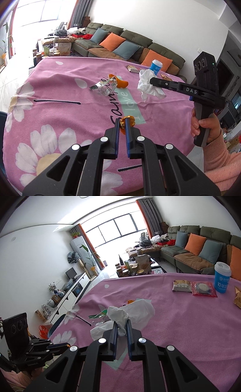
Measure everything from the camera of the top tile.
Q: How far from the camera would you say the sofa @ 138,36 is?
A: 1.481 meters
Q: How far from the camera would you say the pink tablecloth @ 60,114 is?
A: 0.144 meters
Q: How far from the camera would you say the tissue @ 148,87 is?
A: 0.177 meters
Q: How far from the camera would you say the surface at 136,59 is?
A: 1.516 meters
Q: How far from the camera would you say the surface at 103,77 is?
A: 0.281 meters
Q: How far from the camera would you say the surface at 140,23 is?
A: 1.466 meters
